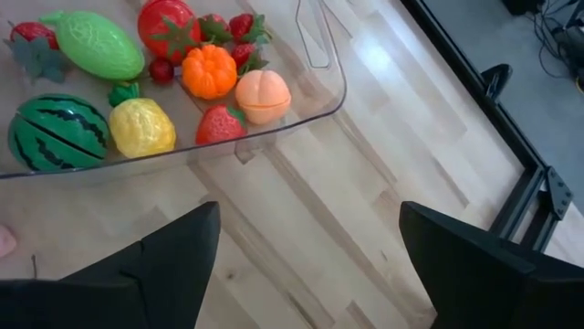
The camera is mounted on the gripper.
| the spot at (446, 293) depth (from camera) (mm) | 82 |
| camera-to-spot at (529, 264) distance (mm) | 62 |
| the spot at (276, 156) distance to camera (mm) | 322 |
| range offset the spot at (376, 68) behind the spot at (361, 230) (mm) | 66 |
